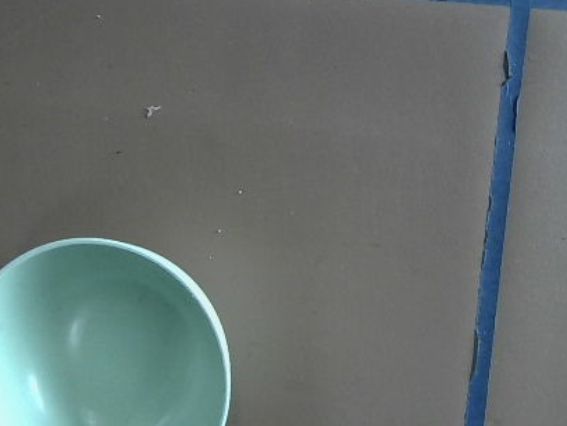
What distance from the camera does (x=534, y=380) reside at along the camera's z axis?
34.2cm

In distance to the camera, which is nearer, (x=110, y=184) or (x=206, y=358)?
(x=206, y=358)

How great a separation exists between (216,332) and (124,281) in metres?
0.073

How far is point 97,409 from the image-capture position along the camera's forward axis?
358mm

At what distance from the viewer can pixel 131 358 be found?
357 mm

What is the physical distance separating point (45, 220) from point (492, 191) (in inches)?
9.76

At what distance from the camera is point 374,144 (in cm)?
34.3

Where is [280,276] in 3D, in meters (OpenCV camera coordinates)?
(-0.002, 0.035, 0.355)

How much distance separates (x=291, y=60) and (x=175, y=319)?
0.153m

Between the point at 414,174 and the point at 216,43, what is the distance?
0.425ft

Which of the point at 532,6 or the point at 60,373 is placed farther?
the point at 60,373

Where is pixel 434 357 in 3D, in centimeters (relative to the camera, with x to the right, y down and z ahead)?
(8.1, 7.7, 34.8)

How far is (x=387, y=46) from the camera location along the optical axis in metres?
0.338

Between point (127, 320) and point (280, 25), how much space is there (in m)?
0.180

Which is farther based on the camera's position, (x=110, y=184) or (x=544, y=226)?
(x=110, y=184)

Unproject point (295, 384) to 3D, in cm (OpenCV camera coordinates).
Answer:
(0.7, 9.4, 35.8)

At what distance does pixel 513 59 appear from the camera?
1.086 ft

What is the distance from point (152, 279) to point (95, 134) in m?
0.089

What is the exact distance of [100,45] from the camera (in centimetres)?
35.7

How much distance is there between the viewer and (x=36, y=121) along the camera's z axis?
36.5 cm

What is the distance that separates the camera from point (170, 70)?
1.159 feet
